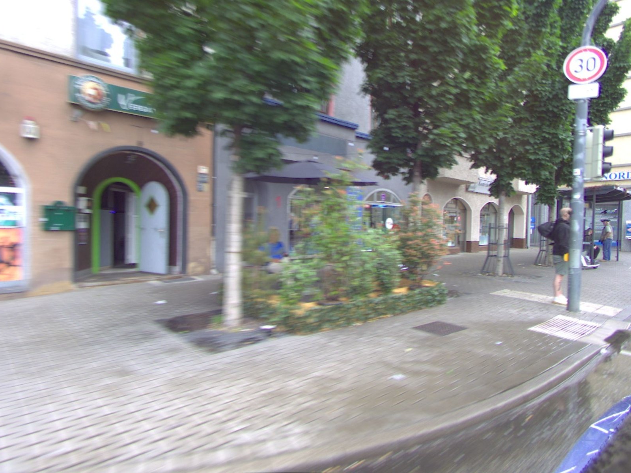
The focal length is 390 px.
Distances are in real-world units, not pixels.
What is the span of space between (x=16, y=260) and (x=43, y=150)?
2.01 m

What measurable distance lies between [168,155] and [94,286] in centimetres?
312

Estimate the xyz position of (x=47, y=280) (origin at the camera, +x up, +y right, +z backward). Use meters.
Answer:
(-0.81, -5.06, -7.09)

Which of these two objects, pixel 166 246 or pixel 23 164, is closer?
pixel 23 164

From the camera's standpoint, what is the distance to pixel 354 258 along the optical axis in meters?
5.84

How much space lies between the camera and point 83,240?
26.3ft

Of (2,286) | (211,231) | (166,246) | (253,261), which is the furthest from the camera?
(211,231)

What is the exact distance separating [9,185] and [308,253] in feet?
18.8

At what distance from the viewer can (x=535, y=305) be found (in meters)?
7.46

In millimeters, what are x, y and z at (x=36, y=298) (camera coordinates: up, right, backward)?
(-1042, -4881, -6531)

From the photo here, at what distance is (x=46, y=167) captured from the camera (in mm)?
6964

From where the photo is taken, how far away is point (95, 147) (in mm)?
7546

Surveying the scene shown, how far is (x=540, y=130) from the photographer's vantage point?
10551mm

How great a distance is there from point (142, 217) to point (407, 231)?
6127 millimetres

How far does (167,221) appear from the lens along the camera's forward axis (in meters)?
9.17

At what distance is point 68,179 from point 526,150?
11813 millimetres

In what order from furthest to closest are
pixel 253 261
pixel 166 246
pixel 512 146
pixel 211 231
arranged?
pixel 512 146 → pixel 211 231 → pixel 166 246 → pixel 253 261

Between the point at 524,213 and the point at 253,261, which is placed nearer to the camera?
the point at 253,261

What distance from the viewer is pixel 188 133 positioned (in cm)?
524

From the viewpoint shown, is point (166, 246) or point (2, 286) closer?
point (2, 286)

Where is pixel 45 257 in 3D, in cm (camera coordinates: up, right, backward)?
(-38, -507, -702)

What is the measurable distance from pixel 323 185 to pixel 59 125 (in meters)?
5.33

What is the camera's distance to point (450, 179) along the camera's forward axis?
17417 mm
